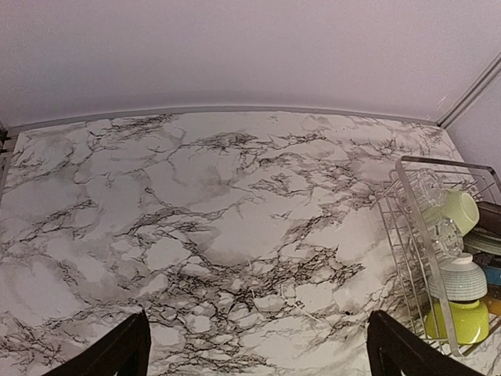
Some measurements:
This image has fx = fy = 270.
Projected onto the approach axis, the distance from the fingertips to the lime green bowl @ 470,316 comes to 0.102 metres.
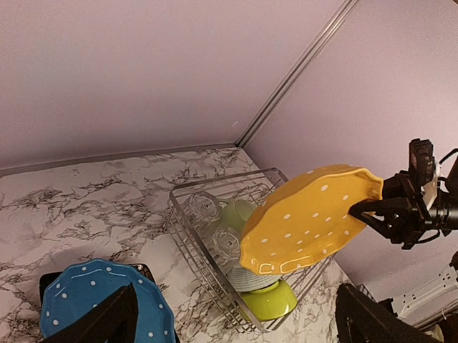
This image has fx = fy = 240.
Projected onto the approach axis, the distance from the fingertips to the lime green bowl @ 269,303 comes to 0.185 metres.
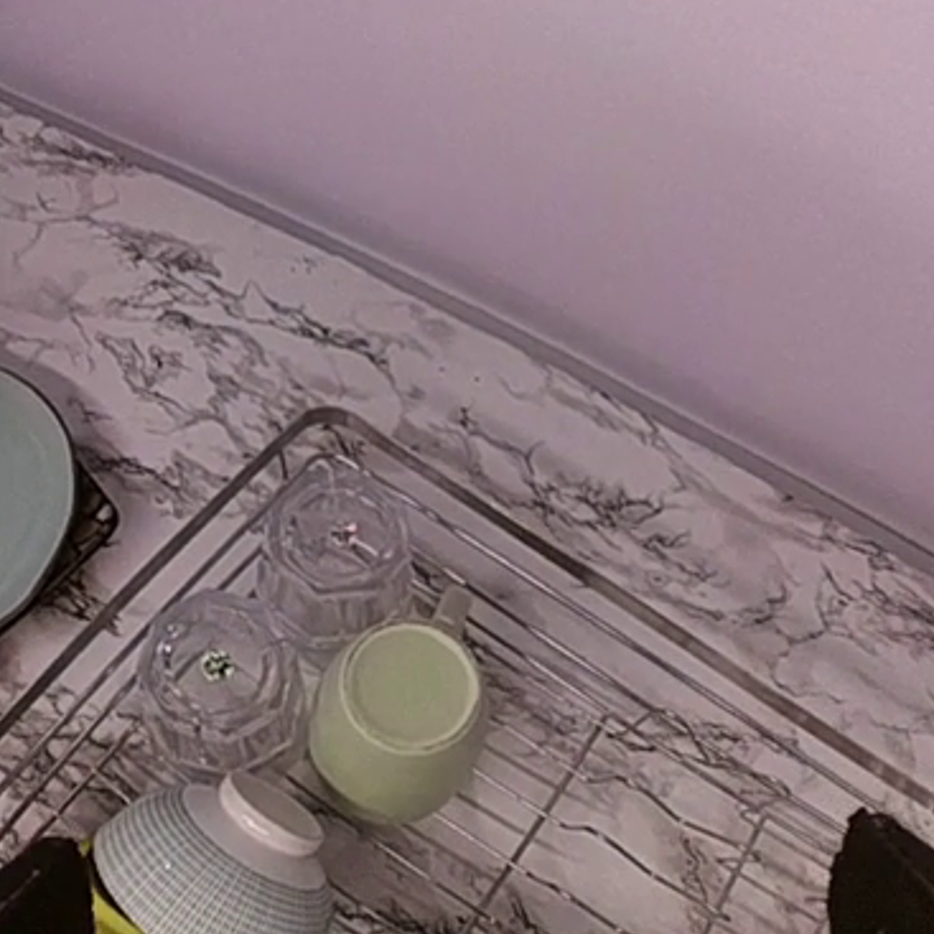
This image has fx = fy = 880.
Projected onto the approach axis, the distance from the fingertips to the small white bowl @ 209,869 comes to 0.135 metres.
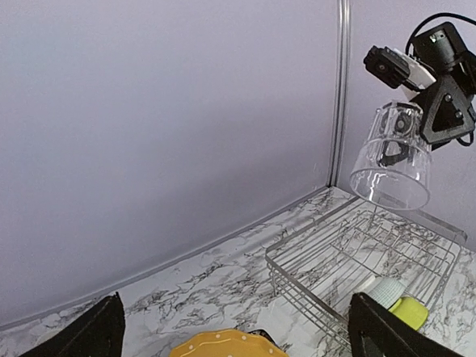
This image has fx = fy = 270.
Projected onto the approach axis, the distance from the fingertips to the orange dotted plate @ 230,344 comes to 0.164 metres.
